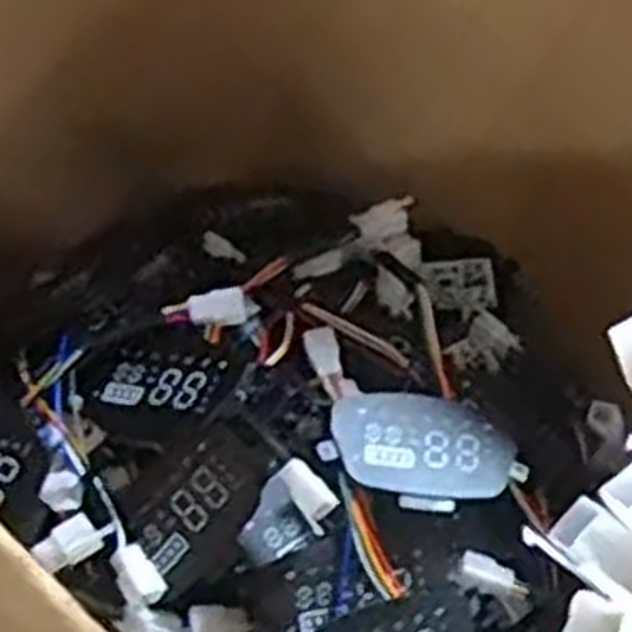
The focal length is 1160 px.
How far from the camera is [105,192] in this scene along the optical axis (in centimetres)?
83.5

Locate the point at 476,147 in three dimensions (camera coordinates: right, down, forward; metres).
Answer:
(0.106, -0.110, 0.775)

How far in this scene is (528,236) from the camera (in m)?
0.797

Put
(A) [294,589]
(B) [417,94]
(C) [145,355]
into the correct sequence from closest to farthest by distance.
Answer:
(A) [294,589] < (C) [145,355] < (B) [417,94]

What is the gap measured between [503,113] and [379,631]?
1.108 ft

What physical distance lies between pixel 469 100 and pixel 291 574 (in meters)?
0.330

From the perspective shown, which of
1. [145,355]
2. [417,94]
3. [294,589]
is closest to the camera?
[294,589]

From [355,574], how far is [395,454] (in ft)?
0.222

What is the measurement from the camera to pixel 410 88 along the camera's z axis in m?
0.770

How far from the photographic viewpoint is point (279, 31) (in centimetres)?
78.1

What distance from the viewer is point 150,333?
0.679m

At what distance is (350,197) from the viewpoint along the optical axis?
0.838m

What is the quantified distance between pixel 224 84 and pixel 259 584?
370 mm

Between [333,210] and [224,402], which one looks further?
[333,210]

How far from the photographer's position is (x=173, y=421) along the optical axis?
2.076 feet

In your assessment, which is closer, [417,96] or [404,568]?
[404,568]

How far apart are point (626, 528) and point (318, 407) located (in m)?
0.375

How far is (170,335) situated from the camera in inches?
26.39

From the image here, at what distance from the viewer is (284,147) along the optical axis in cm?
84.0

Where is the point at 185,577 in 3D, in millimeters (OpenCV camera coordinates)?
(-70, 139, 619)

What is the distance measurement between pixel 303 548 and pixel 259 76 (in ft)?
1.127

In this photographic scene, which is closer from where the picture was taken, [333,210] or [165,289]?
[165,289]

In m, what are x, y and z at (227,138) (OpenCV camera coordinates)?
(-0.061, -0.123, 0.848)
